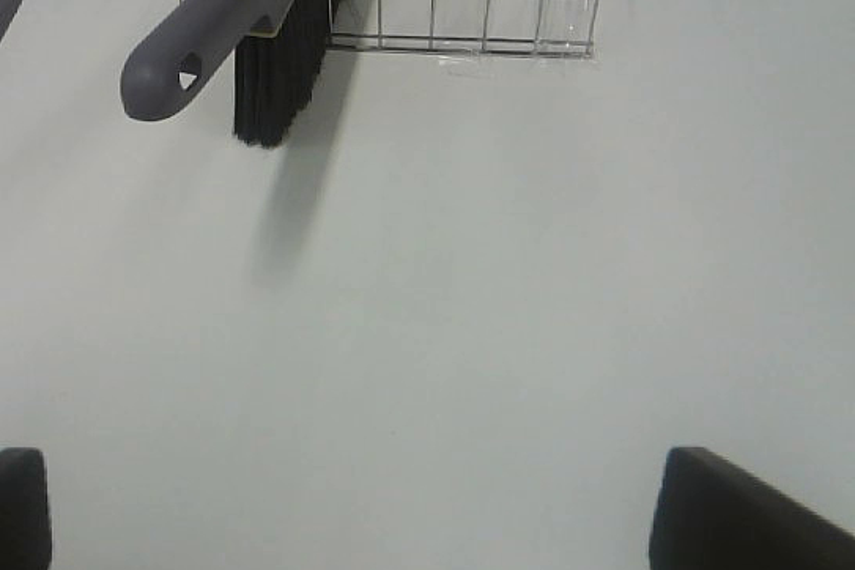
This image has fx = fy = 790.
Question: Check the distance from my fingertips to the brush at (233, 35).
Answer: Around 11.9 inches to the brush at (233, 35).

